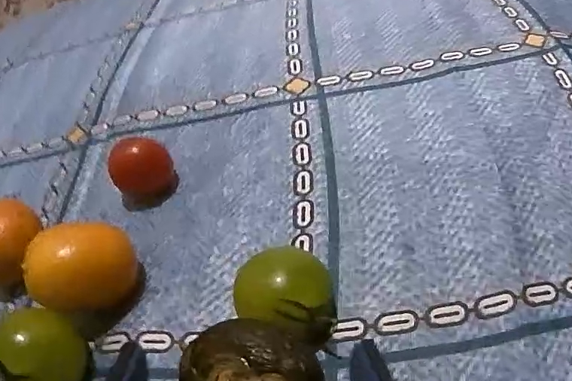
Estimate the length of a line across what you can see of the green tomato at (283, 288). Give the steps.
Actual size ≈ 3.0 cm
Edge pixels: (237, 272), (335, 306)
Size in pixels = √((335 − 237)² + (306 − 272)²) = 104 px
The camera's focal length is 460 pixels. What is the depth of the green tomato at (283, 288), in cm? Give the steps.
Distance = focal length × actual size ÷ size in pixels = 460 × 3.0 ÷ 104 = 13.3 cm
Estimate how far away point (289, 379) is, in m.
0.107
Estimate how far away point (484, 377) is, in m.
0.115
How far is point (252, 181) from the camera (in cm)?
18.9
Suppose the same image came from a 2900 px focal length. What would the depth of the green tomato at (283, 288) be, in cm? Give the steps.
Distance = focal length × actual size ÷ size in pixels = 2900 × 3.0 ÷ 104 = 83.7 cm
